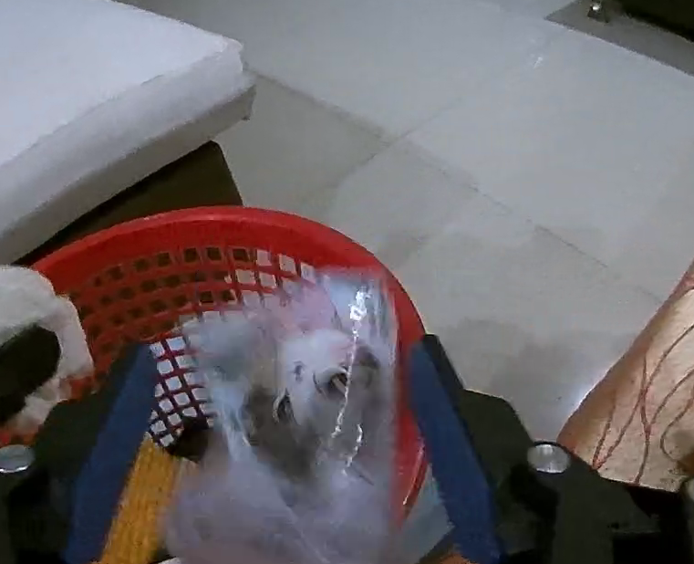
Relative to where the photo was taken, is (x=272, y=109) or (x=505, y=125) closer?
(x=505, y=125)

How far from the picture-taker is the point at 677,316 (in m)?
0.239

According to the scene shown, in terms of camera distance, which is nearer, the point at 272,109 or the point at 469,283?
the point at 469,283

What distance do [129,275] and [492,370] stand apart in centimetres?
53.2

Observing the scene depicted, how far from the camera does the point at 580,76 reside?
1089 mm

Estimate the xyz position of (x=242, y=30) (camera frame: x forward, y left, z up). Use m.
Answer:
(1.518, 0.300, 0.737)

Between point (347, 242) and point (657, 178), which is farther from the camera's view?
point (657, 178)

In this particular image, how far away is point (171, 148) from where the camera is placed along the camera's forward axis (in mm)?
480

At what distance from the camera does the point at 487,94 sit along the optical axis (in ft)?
3.583

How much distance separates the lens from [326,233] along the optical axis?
0.227 m

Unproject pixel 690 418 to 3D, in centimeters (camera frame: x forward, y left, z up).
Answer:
(20.6, -14.9, -6.2)

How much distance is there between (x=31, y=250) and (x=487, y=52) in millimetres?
1105

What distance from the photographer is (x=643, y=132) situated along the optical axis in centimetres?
94.2

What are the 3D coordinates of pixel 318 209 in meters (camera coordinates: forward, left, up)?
(0.936, 0.047, 0.121)

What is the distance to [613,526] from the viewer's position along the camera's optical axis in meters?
0.070

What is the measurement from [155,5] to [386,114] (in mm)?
1338

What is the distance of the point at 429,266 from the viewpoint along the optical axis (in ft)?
2.692

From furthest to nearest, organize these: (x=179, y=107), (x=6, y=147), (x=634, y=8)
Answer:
(x=634, y=8) > (x=179, y=107) > (x=6, y=147)

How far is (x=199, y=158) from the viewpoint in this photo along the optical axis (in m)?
0.528

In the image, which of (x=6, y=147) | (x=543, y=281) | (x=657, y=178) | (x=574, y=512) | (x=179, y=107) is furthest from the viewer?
(x=657, y=178)

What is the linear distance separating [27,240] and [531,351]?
593mm

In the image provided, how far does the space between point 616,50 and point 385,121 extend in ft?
2.010

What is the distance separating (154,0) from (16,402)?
221.5cm
